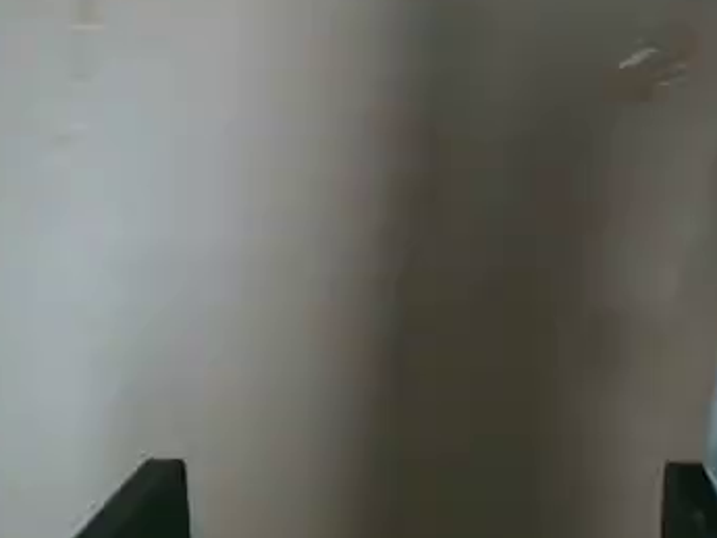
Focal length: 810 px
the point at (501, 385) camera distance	18 inches
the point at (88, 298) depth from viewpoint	19 inches
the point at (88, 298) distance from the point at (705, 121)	14 inches
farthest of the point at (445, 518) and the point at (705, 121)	The point at (445, 518)
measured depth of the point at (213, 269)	18 inches
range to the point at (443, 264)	18 inches
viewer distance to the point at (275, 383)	19 inches
